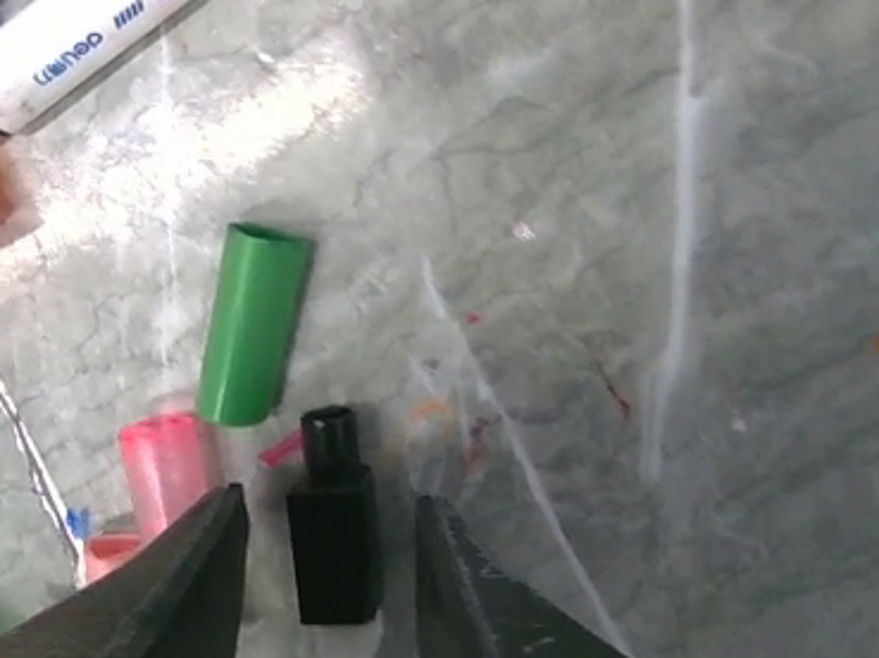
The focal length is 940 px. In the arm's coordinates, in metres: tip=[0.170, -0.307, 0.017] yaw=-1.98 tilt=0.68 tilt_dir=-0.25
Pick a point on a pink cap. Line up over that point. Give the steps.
Pink cap: pixel (167, 447)
Going straight down, the gripper lands at: (331, 514)
Error right in the picture ≈ -0.026 m
Error up in the picture ≈ 0.010 m
Picture right, in the arm's axes = (cos(yaw), sin(yaw)) = (cos(-1.98), sin(-1.98)) = (-0.398, -0.917)
Picture up, in the arm's axes = (-sin(yaw), cos(yaw)) = (0.917, -0.398)
Move = error right × picture right + error up × picture up = -0.026 × (-0.398, -0.917) + 0.010 × (0.917, -0.398) = (0.020, 0.020) m
Goal = tip + move = (0.170, -0.307) + (0.020, 0.020) = (0.190, -0.287) m
Length of the move = √(0.020² + 0.020²) = 0.028 m
Lined up before the move (within 0.02 m)? 0.028 ≥ 0.02, so no
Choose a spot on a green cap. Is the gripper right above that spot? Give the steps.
Green cap: pixel (263, 272)
Going straight down, the gripper lands at: (331, 514)
Error right in the picture ≈ -0.009 m
Error up in the picture ≈ 0.039 m
Picture right, in the arm's axes = (cos(yaw), sin(yaw)) = (cos(-1.98), sin(-1.98)) = (-0.398, -0.917)
Picture up, in the arm's axes = (-sin(yaw), cos(yaw)) = (0.917, -0.398)
Move = error right × picture right + error up × picture up = -0.009 × (-0.398, -0.917) + 0.039 × (0.917, -0.398) = (0.039, -0.007) m
Goal = tip + move = (0.170, -0.307) + (0.039, -0.007) = (0.209, -0.314) m
Length of the move = √(0.039² + (-0.007)²) = 0.040 m
Lined up (within 0.02 m)? 0.040 ≥ 0.02, so no
